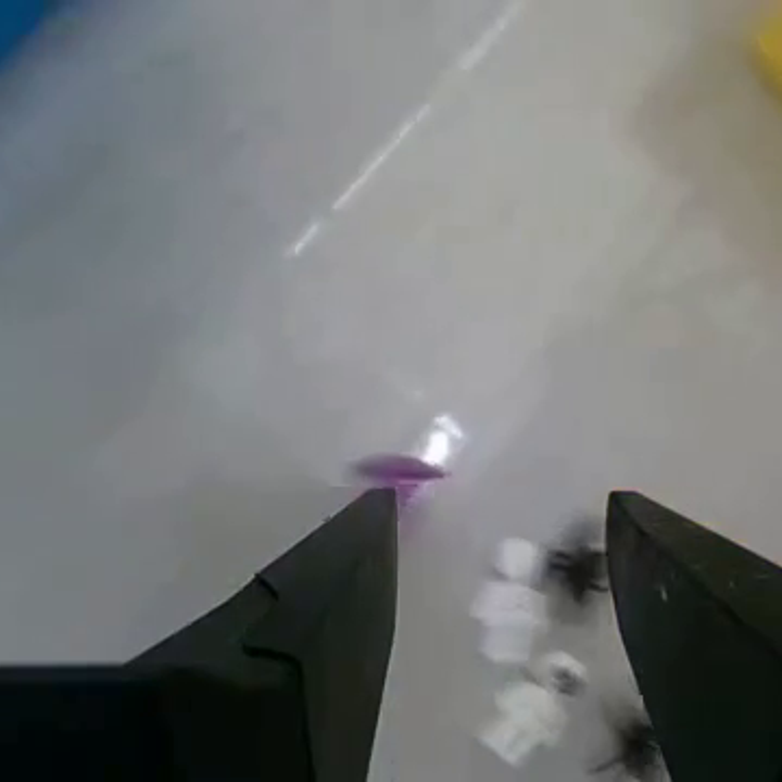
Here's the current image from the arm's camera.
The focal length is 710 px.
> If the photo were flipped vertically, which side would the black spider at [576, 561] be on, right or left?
Right
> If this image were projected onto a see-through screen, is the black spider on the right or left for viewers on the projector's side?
Right
